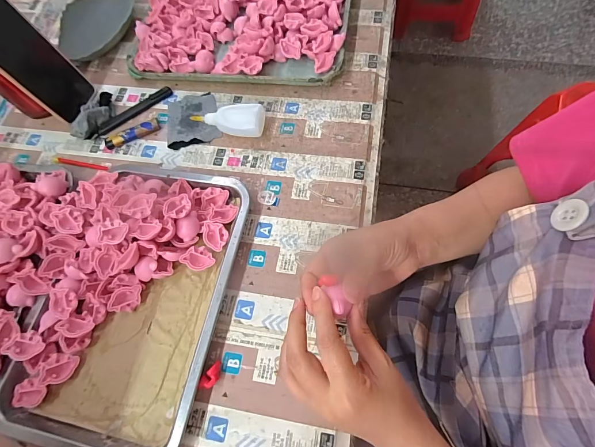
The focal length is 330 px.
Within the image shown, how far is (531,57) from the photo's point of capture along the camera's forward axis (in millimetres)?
1356

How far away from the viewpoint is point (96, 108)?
466 millimetres

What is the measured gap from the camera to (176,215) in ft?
1.232

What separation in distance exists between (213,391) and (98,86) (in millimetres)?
486

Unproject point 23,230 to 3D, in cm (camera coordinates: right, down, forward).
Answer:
(-31.6, 0.8, 37.6)

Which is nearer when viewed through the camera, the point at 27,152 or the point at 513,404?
the point at 513,404

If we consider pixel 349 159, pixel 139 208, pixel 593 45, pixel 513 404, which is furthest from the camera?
pixel 593 45

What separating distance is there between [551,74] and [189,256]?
5.336ft

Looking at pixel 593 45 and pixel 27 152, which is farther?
pixel 593 45

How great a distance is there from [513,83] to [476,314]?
1.415m

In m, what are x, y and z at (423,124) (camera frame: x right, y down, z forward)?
(0.489, -0.384, 1.270)

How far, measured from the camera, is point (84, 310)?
362 millimetres

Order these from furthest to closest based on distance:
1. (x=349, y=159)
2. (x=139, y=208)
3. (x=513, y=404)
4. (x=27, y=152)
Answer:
(x=27, y=152), (x=349, y=159), (x=139, y=208), (x=513, y=404)

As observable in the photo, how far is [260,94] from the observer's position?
1.602 ft

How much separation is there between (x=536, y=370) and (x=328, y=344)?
5.33 inches

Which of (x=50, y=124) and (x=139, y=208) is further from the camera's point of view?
(x=50, y=124)

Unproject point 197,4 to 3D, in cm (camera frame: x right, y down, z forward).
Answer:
(-16.5, -35.9, 53.6)

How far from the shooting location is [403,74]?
1.377 metres

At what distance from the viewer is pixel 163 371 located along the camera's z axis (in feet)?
1.123

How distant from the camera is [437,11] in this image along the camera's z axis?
1323 mm

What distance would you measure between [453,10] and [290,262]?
4.697 ft

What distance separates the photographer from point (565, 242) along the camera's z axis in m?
0.223

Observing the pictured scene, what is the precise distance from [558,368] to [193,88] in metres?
0.531
